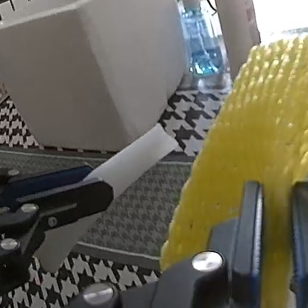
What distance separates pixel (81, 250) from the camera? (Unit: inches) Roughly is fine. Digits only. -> 12
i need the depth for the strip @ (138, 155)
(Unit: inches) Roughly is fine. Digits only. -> 8
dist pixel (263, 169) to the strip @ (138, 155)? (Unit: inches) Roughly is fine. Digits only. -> 4
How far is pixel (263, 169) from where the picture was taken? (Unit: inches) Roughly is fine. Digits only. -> 5
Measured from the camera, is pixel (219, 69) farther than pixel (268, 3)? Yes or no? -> No
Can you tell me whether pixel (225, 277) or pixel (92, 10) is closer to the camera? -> pixel (225, 277)
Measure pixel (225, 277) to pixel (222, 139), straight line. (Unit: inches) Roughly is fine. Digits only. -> 3
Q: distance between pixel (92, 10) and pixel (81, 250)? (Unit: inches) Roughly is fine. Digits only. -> 8
